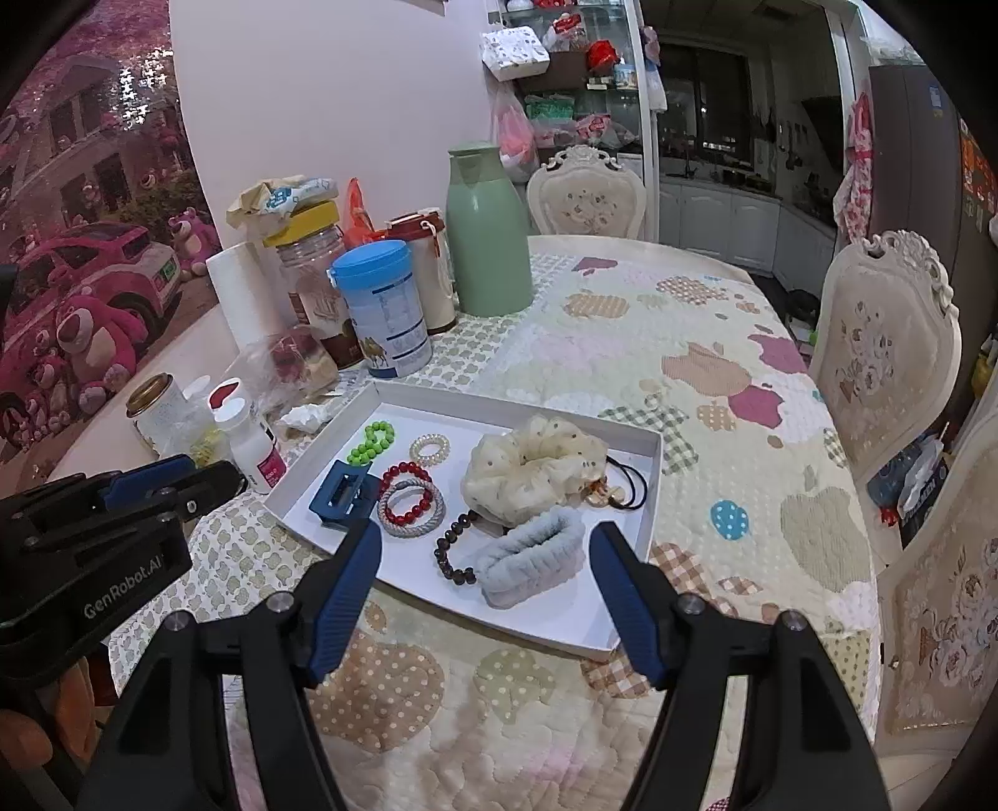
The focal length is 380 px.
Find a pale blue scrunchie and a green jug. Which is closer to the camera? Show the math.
Pale blue scrunchie: at (538, 556), depth ≈ 24.3 cm
Green jug: at (486, 212), depth ≈ 50.3 cm
Depths: 24.3 < 50.3
Closer: pale blue scrunchie
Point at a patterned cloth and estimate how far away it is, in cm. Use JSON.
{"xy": [441, 710], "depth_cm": 20.9}
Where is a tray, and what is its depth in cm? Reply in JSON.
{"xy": [566, 617], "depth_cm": 24.9}
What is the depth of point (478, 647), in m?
0.243
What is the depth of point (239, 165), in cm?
41.0
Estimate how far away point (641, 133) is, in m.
1.165
